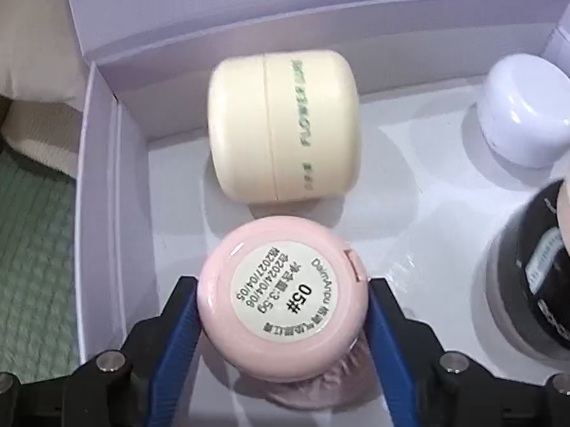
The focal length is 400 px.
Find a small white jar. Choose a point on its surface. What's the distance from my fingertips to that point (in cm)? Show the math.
Where the fingertips would meet: pixel (283, 284), depth ≈ 13.1 cm
Small white jar: pixel (283, 115), depth ≈ 11.4 cm
Ahead = object depth − fingertip depth = 11.4 − 13.1 = -1.7 cm
Right of the fingertips ≈ 0.0 cm
Down from the fingertips ≈ -5.4 cm
Straight-line distance = √(ahead² + right² + down²) = √((-1.7)² + 0.0² + (-5.4)²) = 5.7 cm
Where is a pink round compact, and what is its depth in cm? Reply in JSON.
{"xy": [283, 289], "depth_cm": 9.8}
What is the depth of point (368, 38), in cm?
14.3
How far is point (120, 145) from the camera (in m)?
0.136
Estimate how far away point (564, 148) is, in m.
0.133
